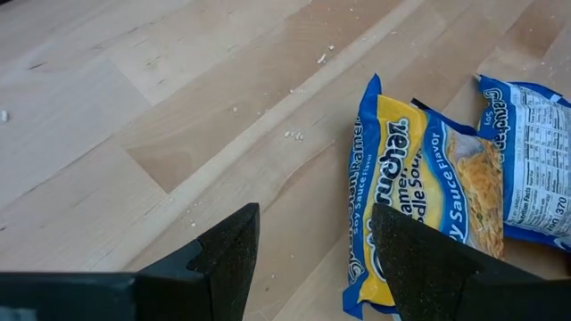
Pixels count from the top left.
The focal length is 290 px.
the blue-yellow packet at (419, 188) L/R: right
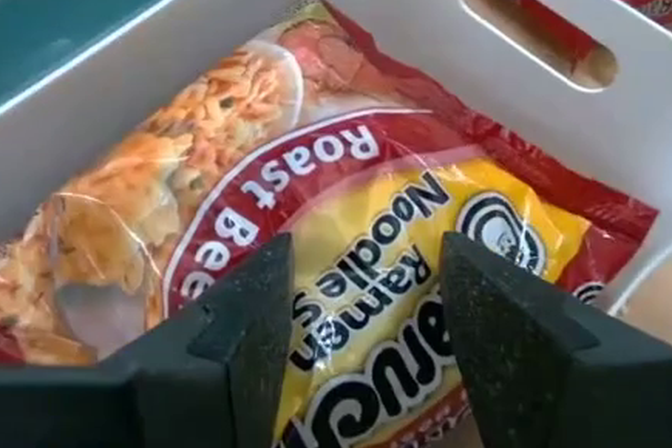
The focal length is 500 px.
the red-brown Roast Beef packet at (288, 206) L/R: left
